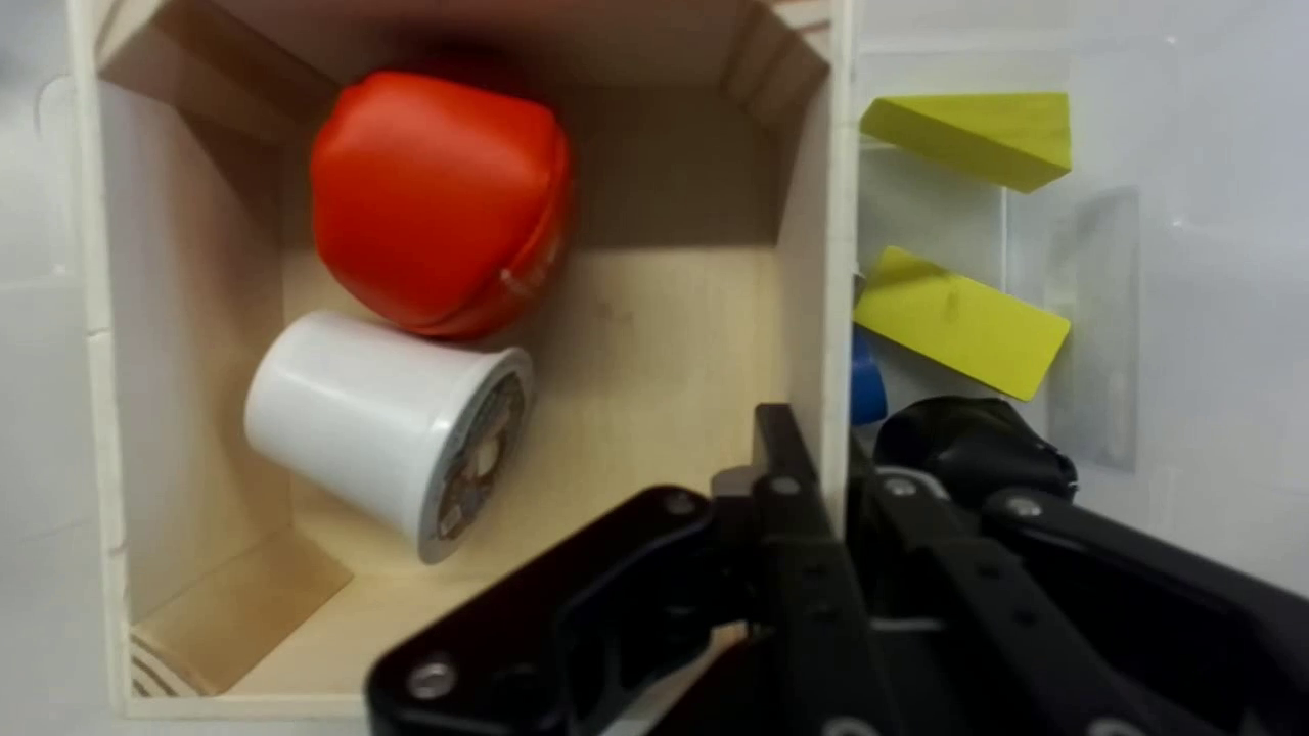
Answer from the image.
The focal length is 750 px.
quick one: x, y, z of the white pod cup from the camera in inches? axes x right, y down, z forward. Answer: -2.0, 0.4, 5.6
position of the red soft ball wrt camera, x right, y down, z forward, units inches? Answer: -1.5, -1.2, 5.2
